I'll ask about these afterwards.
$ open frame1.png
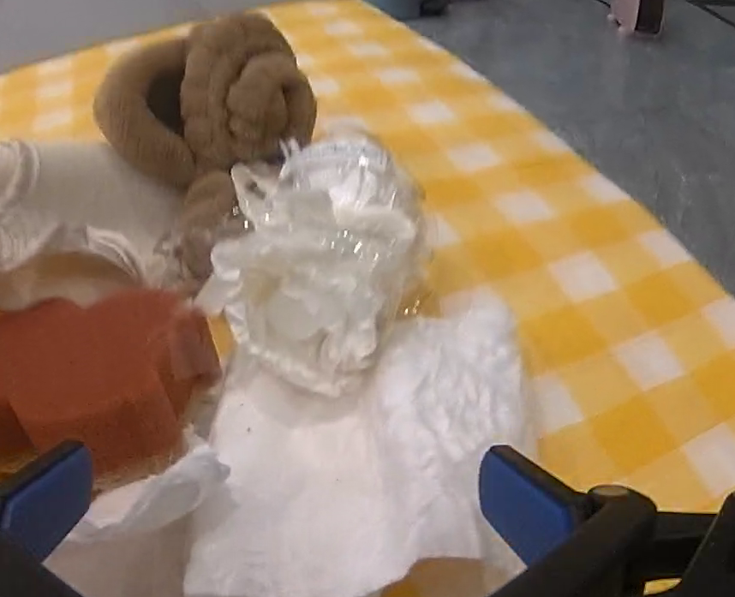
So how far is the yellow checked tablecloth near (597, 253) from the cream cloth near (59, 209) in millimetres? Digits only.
251
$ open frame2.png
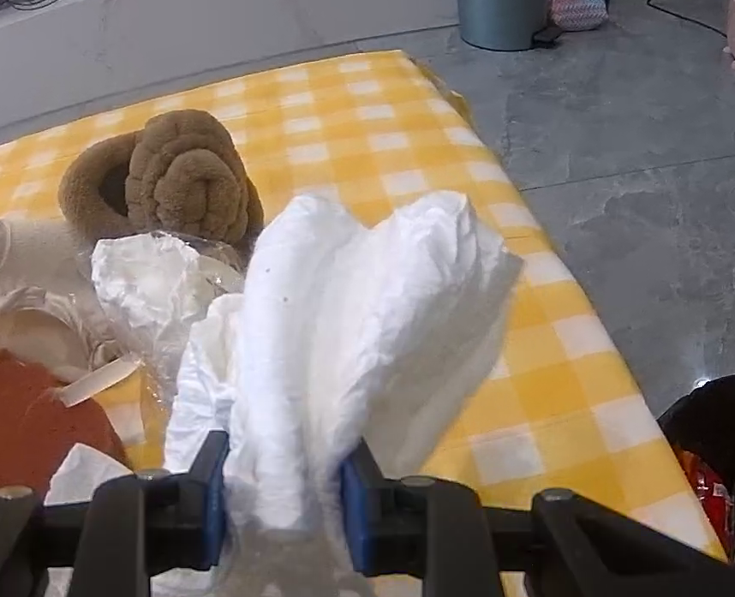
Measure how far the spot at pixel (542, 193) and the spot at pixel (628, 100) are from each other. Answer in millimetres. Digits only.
436
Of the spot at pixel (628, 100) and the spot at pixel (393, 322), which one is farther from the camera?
spot at pixel (628, 100)
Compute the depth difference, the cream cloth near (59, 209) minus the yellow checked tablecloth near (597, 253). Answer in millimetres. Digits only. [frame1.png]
-74
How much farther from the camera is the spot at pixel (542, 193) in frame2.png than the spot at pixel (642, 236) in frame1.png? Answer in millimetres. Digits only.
767
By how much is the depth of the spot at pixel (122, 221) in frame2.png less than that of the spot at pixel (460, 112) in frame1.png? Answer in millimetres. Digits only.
80
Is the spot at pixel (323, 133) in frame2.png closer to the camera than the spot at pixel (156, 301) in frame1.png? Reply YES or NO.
NO
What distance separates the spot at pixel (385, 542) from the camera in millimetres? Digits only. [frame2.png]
94
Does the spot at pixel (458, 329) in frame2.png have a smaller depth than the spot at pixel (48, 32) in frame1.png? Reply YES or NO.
YES
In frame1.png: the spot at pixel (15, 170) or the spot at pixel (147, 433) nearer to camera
spot at pixel (147, 433)
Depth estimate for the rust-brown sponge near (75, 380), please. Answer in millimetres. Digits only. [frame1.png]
188
